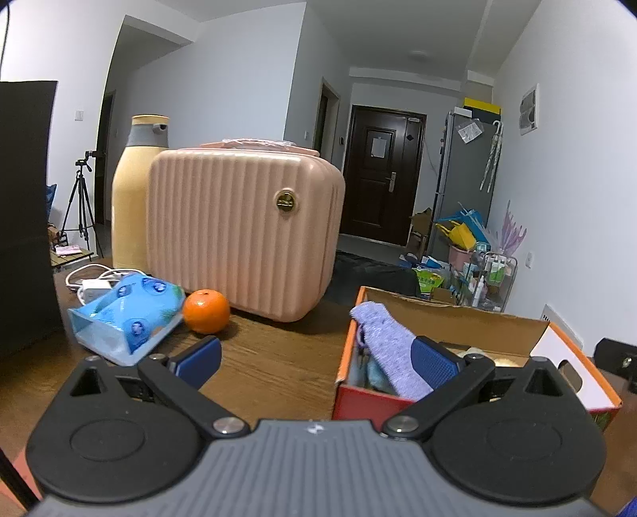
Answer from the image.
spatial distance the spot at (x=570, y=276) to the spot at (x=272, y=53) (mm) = 2929
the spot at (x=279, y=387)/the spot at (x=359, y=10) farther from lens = spot at (x=359, y=10)
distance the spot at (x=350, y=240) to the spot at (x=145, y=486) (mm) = 4648
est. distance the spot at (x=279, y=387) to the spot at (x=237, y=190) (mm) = 253
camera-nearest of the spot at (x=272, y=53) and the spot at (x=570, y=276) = spot at (x=570, y=276)
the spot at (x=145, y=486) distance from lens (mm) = 34
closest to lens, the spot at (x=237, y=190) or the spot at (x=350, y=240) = spot at (x=237, y=190)
